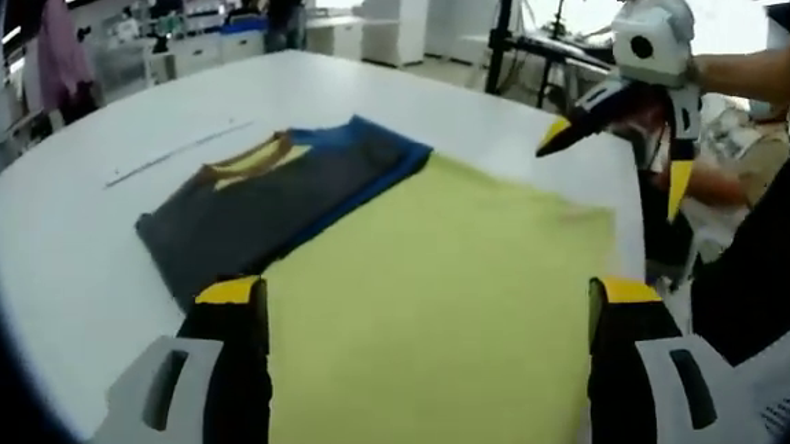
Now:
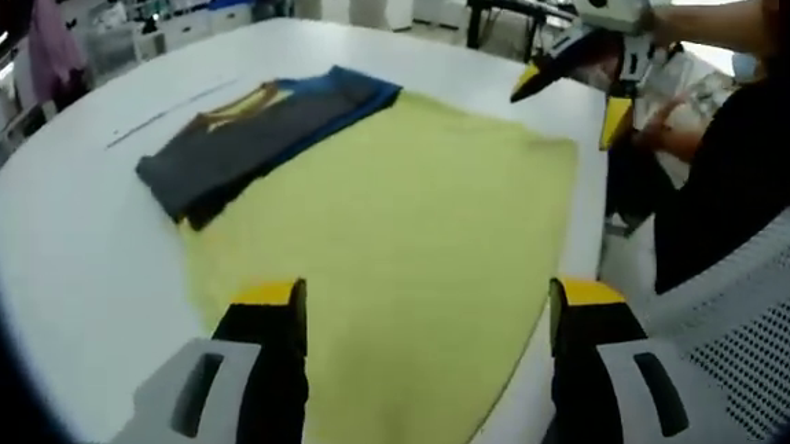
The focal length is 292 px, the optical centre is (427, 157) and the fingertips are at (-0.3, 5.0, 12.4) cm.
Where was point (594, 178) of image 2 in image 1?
[631, 252]
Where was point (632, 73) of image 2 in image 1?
[687, 130]
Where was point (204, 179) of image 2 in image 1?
[211, 256]
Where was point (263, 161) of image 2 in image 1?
[280, 241]
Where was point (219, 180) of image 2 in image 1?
[229, 261]
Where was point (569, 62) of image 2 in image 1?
[603, 116]
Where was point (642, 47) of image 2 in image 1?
[690, 101]
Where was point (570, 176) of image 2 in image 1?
[610, 254]
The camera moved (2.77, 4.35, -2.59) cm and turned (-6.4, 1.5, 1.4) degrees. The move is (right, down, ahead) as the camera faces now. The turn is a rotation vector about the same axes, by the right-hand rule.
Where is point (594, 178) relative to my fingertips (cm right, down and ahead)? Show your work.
In image 1: (631, 252)
Lens distortion: too large to triangulate
Depth ≈ 27.7 cm
Right of the camera ≈ 18.0 cm
Down from the camera ≈ 2.2 cm
From the fingertips = (right, down, depth) - fingertips = (18.0, 2.2, 27.7) - (-0.3, 5.0, 12.4) = (18.3, -2.8, 15.3) cm
Between the fingers? no
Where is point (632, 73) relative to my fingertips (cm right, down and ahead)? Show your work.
In image 1: (687, 130)
Lens distortion: too large to triangulate
Depth ≈ 19.8 cm
Right of the camera ≈ 17.7 cm
Down from the camera ≈ -7.3 cm
From the fingertips = (right, down, depth) - fingertips = (17.7, -7.3, 19.8) - (-0.3, 5.0, 12.4) = (18.0, -12.3, 7.4) cm
Between the fingers? no
